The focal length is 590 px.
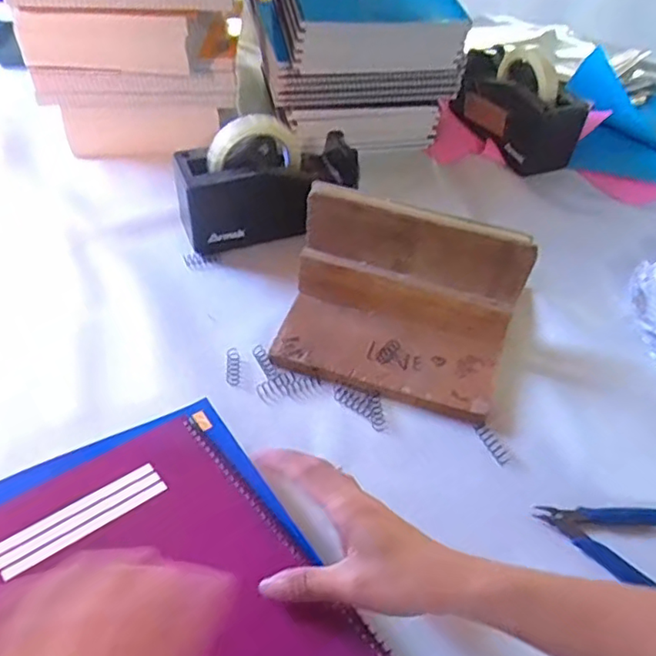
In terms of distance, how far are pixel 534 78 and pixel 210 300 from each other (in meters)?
0.477

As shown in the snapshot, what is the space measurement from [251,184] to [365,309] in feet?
0.640

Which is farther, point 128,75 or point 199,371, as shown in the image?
point 128,75

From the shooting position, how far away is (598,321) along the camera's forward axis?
0.609m

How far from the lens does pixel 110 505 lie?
39.6cm

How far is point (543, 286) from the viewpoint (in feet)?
2.094

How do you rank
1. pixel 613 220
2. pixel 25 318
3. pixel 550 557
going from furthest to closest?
1. pixel 613 220
2. pixel 25 318
3. pixel 550 557

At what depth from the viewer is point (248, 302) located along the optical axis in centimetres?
59.7

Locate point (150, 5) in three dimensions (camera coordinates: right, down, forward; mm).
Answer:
(-192, -348, 651)

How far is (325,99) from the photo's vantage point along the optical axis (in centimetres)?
76.1

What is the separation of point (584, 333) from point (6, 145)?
28.61 inches

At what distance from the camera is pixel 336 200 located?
1.736ft

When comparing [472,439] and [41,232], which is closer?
[472,439]

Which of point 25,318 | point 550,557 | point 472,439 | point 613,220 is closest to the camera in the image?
point 550,557

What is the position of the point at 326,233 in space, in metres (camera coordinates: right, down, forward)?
(-0.001, -0.087, 0.552)

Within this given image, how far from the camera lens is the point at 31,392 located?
52.0 centimetres

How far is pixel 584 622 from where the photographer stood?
0.324 m

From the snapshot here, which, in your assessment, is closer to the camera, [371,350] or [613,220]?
[371,350]

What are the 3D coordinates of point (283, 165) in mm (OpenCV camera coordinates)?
(-48, -176, 654)

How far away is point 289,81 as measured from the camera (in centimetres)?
72.6

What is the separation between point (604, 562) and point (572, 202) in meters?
0.477

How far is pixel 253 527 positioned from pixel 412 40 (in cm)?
57.6

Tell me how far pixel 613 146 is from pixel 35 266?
2.432 feet
